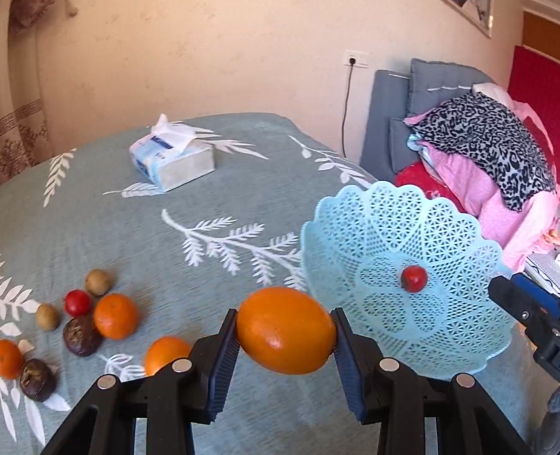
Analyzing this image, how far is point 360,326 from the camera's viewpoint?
0.661ft

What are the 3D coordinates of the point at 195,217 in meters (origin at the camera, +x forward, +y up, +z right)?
(0.304, 0.013, -0.101)

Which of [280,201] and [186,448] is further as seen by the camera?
[280,201]

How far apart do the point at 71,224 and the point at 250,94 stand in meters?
1.041

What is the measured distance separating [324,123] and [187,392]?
1490 mm

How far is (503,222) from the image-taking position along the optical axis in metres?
0.842

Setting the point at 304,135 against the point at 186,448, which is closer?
the point at 186,448

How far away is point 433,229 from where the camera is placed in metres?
0.266

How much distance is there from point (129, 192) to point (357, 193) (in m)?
0.311

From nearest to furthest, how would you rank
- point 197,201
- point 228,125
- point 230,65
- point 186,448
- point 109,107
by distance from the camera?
1. point 186,448
2. point 197,201
3. point 228,125
4. point 109,107
5. point 230,65

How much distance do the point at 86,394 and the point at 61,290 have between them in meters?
0.236

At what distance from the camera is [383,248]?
0.274 m

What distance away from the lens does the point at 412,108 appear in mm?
1317

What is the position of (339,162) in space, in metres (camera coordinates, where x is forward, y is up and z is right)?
(0.438, 0.114, 0.101)

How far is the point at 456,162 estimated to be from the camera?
3.512ft

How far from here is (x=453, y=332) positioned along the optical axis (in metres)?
0.190

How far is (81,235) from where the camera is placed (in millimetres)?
267

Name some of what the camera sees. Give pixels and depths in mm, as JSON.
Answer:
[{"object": "tissue box", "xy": [172, 162], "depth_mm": 329}, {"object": "leaf-print tablecloth", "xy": [118, 231], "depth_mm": 278}, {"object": "blue basket", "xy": [378, 210], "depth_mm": 278}]
